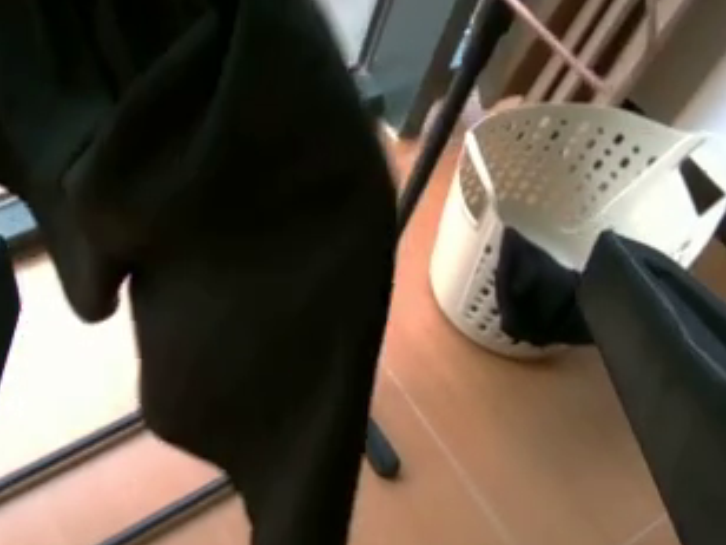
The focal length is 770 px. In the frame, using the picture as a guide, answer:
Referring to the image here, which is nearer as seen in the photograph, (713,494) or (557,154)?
(713,494)

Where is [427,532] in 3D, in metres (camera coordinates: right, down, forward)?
(0.104, 0.441, 1.310)

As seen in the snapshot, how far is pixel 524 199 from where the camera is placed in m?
1.634

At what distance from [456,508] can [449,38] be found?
0.878 m

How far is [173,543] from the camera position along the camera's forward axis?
3.870 ft

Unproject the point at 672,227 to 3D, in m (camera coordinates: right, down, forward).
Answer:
(0.532, -0.075, 1.431)

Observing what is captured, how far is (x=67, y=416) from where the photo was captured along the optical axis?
48.03 inches

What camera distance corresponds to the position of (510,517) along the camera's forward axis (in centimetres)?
136.4

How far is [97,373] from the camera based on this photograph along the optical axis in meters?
1.269

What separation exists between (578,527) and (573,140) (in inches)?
27.87

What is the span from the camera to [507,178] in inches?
62.33

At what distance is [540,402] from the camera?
4.906ft

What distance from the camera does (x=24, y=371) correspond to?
123.3cm

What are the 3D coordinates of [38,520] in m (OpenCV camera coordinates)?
(-0.514, 0.395, 1.139)

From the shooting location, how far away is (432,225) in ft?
5.357

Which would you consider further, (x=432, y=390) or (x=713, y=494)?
(x=432, y=390)

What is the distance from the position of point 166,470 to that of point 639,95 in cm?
133.1

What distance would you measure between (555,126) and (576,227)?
0.240 meters

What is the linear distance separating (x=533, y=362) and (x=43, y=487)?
933mm

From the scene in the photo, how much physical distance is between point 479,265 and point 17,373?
80.8 centimetres
